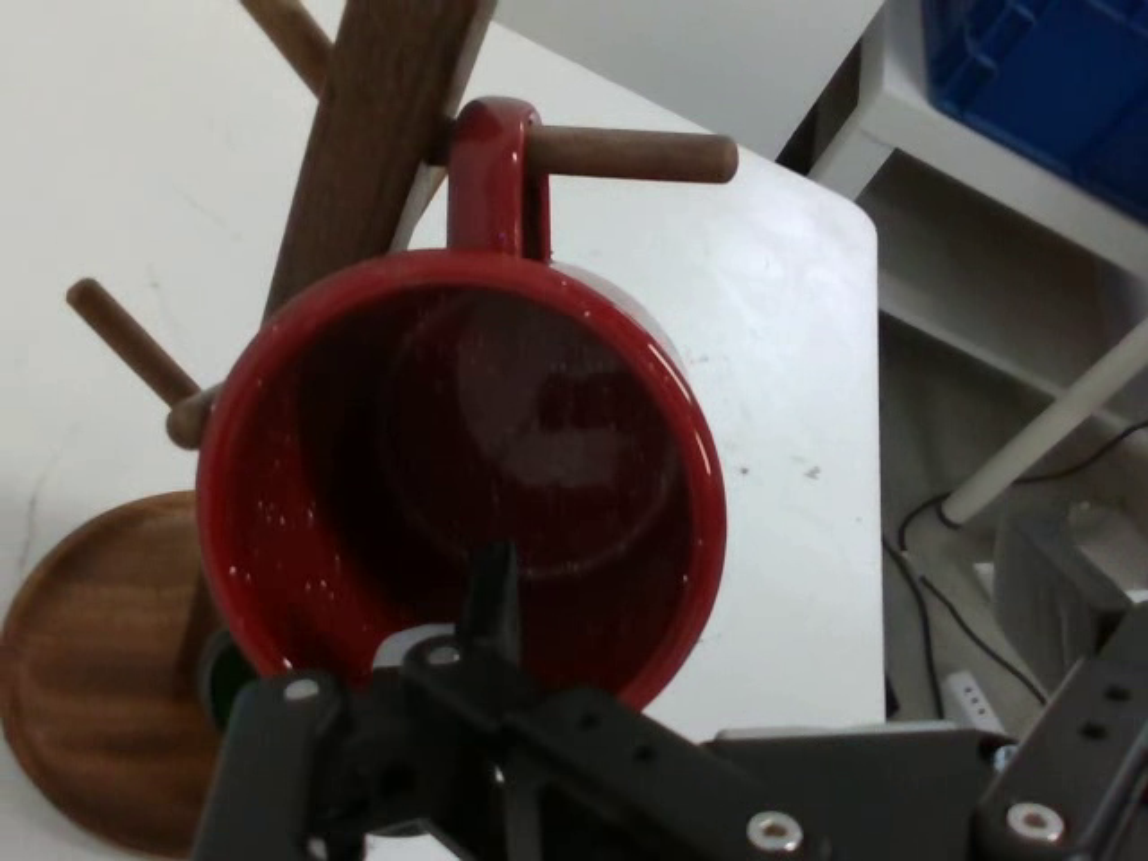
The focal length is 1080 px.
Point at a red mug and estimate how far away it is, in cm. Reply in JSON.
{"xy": [449, 402], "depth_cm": 24.6}
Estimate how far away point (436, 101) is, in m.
0.211
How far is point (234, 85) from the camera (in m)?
0.631
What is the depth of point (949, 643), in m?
1.432
